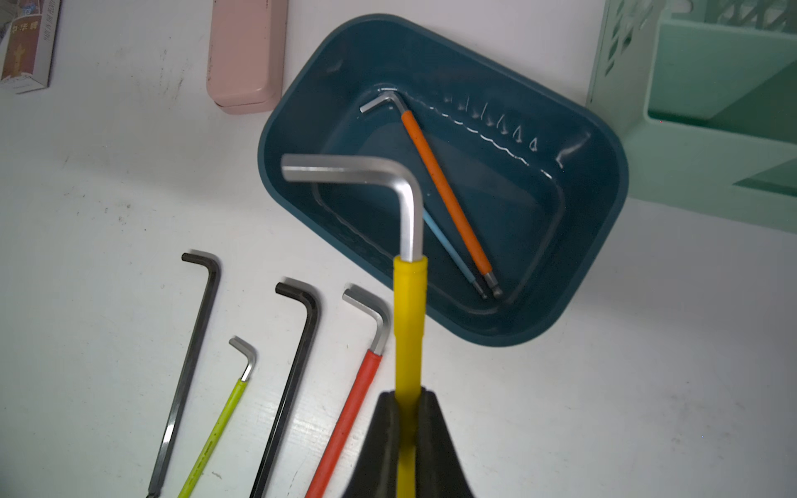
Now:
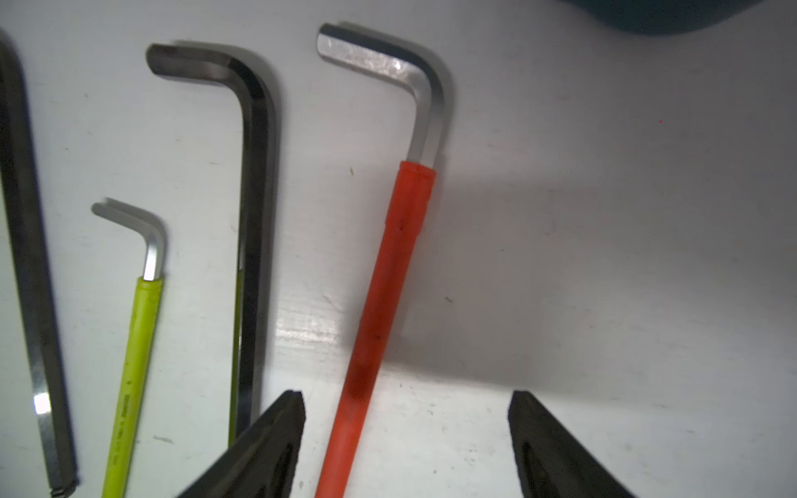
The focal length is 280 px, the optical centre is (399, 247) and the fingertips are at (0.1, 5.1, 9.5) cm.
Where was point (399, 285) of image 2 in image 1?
[358, 407]
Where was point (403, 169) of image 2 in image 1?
[368, 352]
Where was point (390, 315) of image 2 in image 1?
[352, 423]
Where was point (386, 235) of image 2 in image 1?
[356, 381]
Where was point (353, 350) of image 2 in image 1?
[330, 439]
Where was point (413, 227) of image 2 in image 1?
[369, 379]
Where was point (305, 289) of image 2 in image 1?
[314, 399]
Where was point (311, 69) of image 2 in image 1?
[338, 301]
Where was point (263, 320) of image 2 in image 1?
[290, 412]
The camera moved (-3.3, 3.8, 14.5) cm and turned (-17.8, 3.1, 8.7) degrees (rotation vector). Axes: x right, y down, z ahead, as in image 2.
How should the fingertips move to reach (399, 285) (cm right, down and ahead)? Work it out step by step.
In image 1: (358, 407)
Lens distortion: small, but non-square pixels can throw off triangulation
Depth by eye ≈ 11.0 cm
Right of the camera = (x − centre x) × depth ÷ focal length = (399 − 399) × 11.0 ÷ 280 = 0.0 cm
Down from the camera = (y − centre y) × depth ÷ focal length = (285 − 247) × 11.0 ÷ 280 = 1.5 cm
From the fingertips = (right, down, depth) − fingertips = (0.0, 1.5, 11.0) − (0.1, 5.1, 9.5) = (-0.1, -3.6, 1.5) cm
If I closed now, would that point be between the fingertips? no
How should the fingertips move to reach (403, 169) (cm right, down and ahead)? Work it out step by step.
In image 1: (368, 352)
Lens distortion: small, but non-square pixels can throw off triangulation
Depth by eye ≈ 10.0 cm
Right of the camera ≈ 0.2 cm
Down from the camera ≈ -2.6 cm
From the fingertips = (right, down, depth) − fingertips = (0.2, -2.6, 10.0) − (0.1, 5.1, 9.5) = (0.1, -7.7, 0.5) cm
If I closed now, would that point be between the fingertips? no
